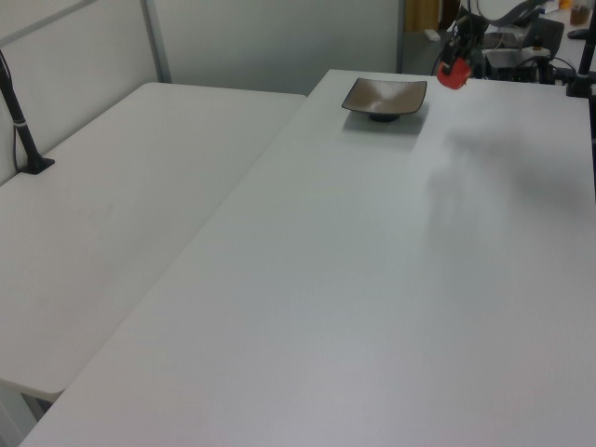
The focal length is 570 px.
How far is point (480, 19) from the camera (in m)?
1.244
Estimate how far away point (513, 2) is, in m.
1.054
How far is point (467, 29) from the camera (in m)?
1.269
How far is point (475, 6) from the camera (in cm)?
121.6
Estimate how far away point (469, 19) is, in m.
1.250
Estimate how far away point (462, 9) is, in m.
1.256
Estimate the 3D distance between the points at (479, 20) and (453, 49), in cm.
8.1
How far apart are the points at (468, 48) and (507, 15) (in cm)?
29.5
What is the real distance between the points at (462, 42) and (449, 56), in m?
0.041
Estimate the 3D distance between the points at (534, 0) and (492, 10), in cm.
7.9
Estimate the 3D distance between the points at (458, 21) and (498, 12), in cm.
20.6
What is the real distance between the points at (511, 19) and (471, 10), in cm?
16.4
